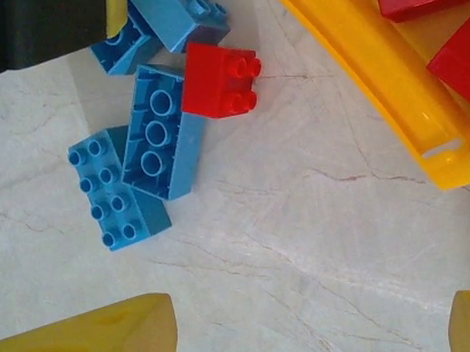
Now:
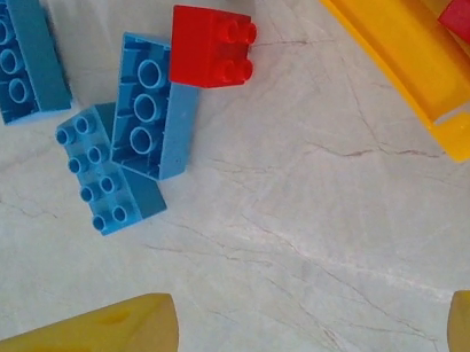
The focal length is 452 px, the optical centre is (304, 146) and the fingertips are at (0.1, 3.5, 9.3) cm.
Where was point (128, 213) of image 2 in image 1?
[137, 231]
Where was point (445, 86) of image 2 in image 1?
[432, 124]
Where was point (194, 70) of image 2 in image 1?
[205, 102]
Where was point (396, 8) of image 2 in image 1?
[390, 57]
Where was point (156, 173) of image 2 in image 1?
[165, 194]
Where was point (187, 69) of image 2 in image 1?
[198, 100]
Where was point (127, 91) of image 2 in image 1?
[139, 117]
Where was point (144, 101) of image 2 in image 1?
[155, 127]
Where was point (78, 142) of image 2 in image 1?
[90, 163]
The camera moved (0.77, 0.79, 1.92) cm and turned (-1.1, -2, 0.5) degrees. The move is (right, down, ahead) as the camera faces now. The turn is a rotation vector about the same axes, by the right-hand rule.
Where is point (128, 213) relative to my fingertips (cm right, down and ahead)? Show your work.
In image 1: (137, 231)
Lens distortion: small
Without the rotation = (137, 231) rotated by (1.1, 2, -0.5) degrees = (156, 222)
Disparity in x = 156 - 128 = 28 px
Pixels from centre = 156 - 304 = -148 px
Depth = (focal length * move right - pixels from centre * move ahead) / disparity = (452 * 0.77 - (-148) * 1.92) / 28 = (348.04 - (-284.16)) / 28 = 632.2 / 28 = 22.6 cm
Right of the camera = (x - centre x) * depth / focal length = (128 - 304) * 22.6 / 452 = -8.8 cm
Down from the camera = (y - centre y) * depth / focal length = (213 - 146) * 22.6 / 452 = 3.4 cm
Offset = (right, down, depth) - fingertips = (-8.8, 3.4, 22.6) - (0.1, 3.5, 9.3) = (-8.9, -0.1, 13.3) cm
Between the fingers? no
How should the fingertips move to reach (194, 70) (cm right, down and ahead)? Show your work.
In image 1: (205, 102)
Lens distortion: small
Without the rotation = (205, 102) rotated by (1.1, 2, -0.5) degrees = (221, 94)
Disparity in x = 221 - 194 = 27 px
Pixels from centre = 221 - 304 = -83 px
Depth = (focal length * move right - pixels from centre * move ahead) / disparity = (452 * 0.77 - (-83) * 1.92) / 27 = (348.04 - (-159.36)) / 27 = 507.4 / 27 = 18.8 cm
Right of the camera = (x - centre x) * depth / focal length = (194 - 304) * 18.8 / 452 = -4.6 cm
Down from the camera = (y - centre y) * depth / focal length = (70 - 146) * 18.8 / 452 = -3.2 cm
Offset = (right, down, depth) - fingertips = (-4.6, -3.2, 18.8) - (0.1, 3.5, 9.3) = (-4.7, -6.7, 9.5) cm
Between the fingers? no
